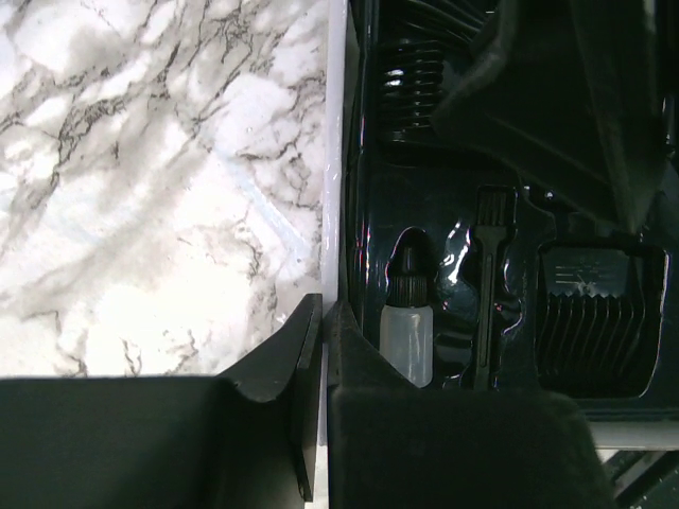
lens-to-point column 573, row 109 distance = 10.4 cm
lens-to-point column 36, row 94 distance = 19.2 cm
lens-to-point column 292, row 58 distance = 19.7 cm
